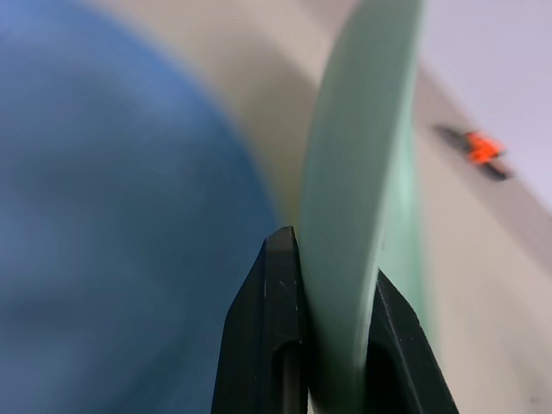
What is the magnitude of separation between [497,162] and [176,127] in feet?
1.35

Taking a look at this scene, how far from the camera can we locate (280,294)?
0.203 ft

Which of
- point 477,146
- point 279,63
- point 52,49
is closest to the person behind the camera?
point 52,49

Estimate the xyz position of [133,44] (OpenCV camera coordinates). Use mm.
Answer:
(-59, -67, 138)

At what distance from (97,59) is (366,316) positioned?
131 mm

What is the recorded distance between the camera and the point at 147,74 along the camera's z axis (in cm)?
13.8

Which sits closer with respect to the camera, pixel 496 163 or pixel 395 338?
pixel 395 338

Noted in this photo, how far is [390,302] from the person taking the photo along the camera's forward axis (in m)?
0.06

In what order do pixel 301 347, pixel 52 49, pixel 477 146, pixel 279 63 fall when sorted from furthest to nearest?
pixel 477 146 → pixel 279 63 → pixel 52 49 → pixel 301 347

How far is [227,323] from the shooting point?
0.198 feet

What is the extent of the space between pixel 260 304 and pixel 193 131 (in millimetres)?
100

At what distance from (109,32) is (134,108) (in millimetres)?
32

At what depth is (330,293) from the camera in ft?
0.21

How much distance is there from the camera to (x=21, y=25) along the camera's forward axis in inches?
4.52

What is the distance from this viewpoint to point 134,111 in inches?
5.20

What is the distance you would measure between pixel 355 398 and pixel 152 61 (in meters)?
0.14

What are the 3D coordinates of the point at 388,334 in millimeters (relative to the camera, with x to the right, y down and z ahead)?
(19, 22, 58)

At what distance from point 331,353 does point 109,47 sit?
13.6cm

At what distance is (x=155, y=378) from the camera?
0.328ft

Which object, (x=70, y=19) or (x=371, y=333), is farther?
(x=70, y=19)

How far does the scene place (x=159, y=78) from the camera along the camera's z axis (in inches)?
5.51

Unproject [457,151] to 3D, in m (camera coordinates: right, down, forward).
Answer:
(0.187, -0.059, 0.351)

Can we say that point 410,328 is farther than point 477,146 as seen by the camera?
No
